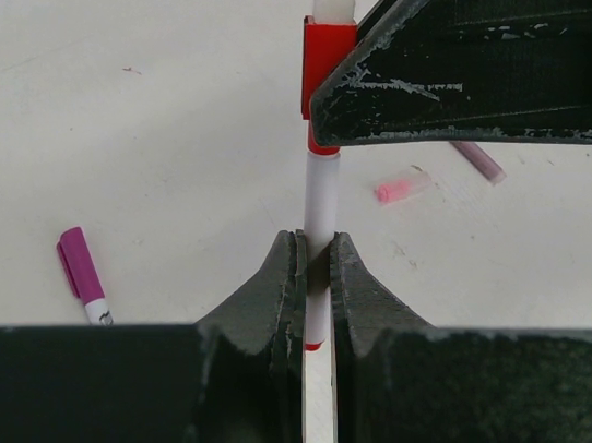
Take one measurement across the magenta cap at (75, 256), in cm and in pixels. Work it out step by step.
Actual size ≈ 3.9 cm
Edge pixels: (66, 231), (90, 300)
Apparent size = sqrt((90 - 66)^2 + (300 - 231)^2) = 73 px
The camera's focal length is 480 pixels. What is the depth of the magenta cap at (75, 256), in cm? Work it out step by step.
Depth = focal length * actual size / apparent size = 480 * 3.9 / 73 = 25.6 cm
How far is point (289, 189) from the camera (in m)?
0.312
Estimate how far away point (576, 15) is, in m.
0.098
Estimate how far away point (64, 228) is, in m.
0.260
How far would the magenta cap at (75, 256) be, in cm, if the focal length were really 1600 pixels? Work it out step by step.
Depth = focal length * actual size / apparent size = 1600 * 3.9 / 73 = 85.5 cm
